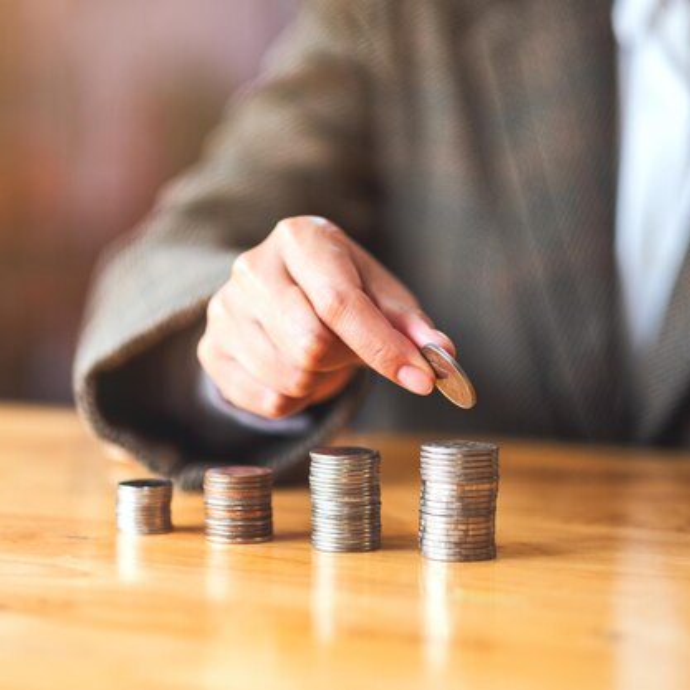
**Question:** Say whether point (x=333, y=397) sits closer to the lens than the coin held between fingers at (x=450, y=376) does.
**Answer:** no

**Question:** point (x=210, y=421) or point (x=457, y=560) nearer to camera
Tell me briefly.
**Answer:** Point (x=457, y=560), I think.

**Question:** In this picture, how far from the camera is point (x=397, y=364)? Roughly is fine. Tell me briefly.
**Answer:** That's 578 millimeters.

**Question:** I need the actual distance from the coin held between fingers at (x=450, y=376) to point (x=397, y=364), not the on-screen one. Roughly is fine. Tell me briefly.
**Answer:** It's about 16 millimeters.

